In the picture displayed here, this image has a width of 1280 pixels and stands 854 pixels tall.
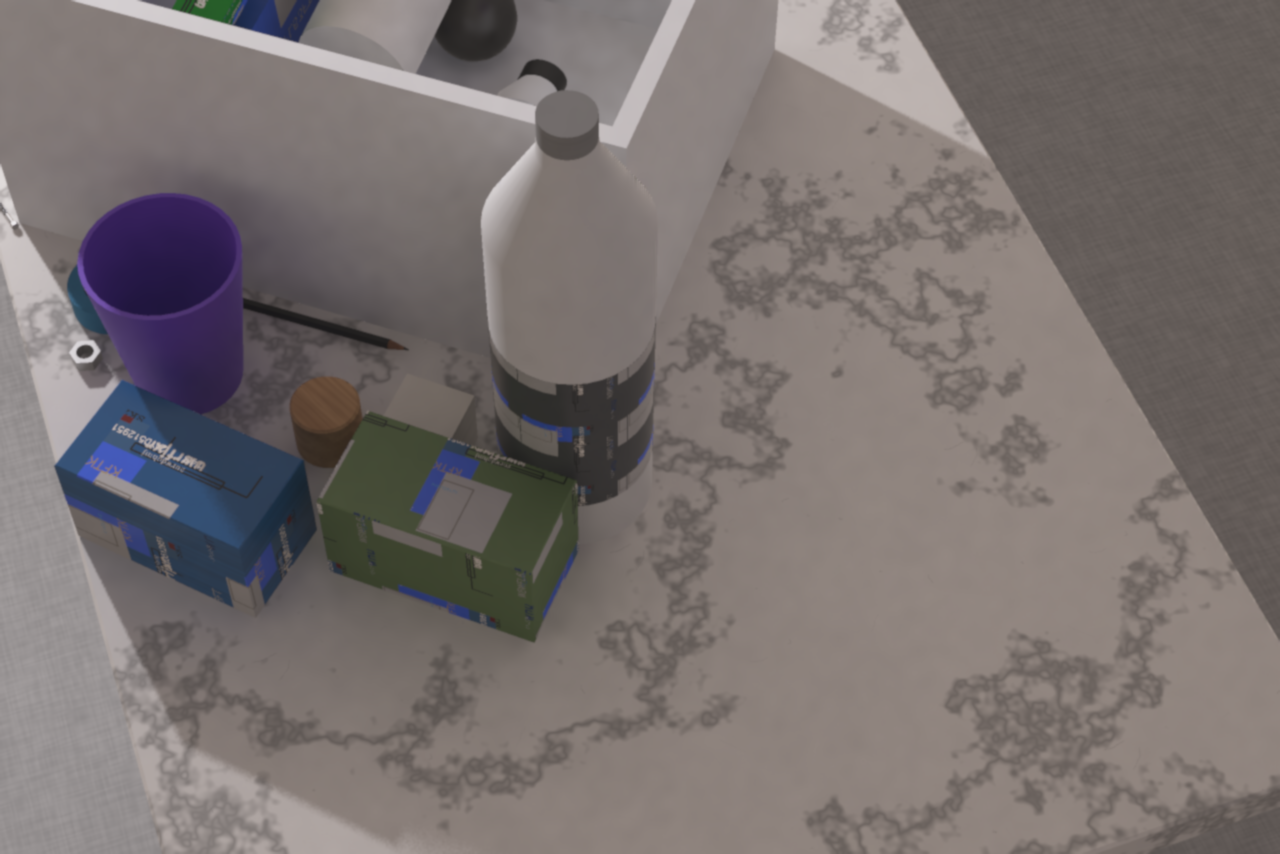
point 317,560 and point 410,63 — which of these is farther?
point 410,63

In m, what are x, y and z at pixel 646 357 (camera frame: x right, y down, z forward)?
(0.003, -0.036, 1.224)

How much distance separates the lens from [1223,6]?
113.76 inches

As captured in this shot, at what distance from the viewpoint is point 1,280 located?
262.8 cm

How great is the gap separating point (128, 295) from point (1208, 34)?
6.041ft

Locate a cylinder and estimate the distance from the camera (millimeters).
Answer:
(324, 419), 1332 millimeters

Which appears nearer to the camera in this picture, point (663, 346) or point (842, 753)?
point (842, 753)

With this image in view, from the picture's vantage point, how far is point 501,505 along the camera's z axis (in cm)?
125.7

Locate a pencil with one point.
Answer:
[321,325]

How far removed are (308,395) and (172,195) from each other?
0.448ft

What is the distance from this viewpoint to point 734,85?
1.450m

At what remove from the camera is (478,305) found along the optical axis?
53.76 inches

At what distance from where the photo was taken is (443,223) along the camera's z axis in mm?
1313

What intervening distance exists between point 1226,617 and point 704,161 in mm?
410

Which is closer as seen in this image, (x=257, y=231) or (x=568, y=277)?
(x=568, y=277)

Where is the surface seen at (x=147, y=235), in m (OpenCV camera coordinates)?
(-0.283, -0.110, 1.347)

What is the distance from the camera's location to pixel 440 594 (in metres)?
1.289

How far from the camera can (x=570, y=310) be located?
115.2cm

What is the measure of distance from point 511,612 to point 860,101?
455 millimetres
